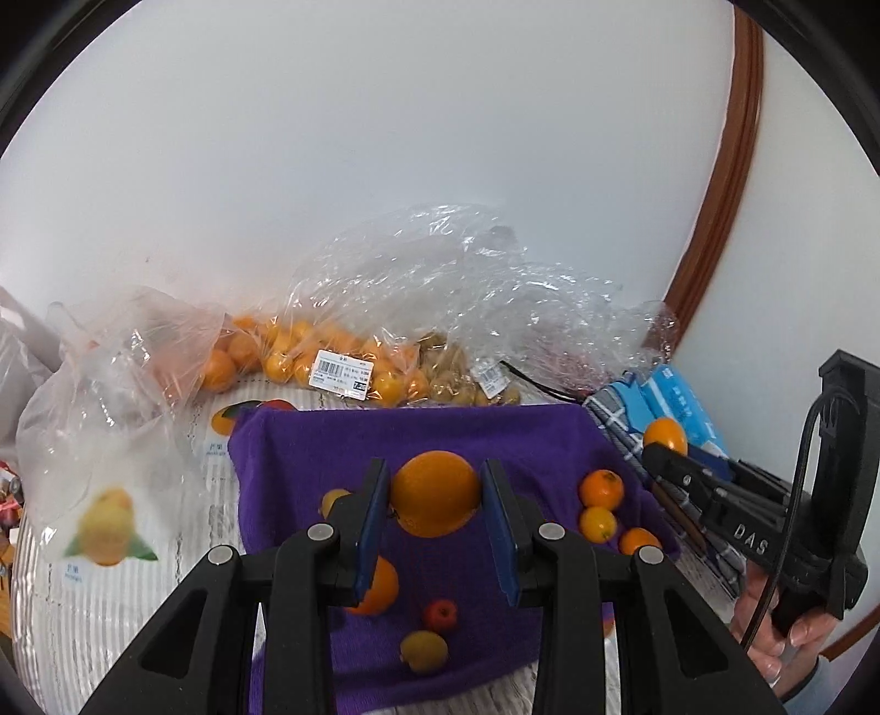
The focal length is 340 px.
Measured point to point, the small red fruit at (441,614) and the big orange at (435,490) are 11.8 centimeters apart.
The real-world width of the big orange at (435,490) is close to 3.1 centimeters.
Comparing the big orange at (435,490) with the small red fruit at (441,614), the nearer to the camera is the big orange.
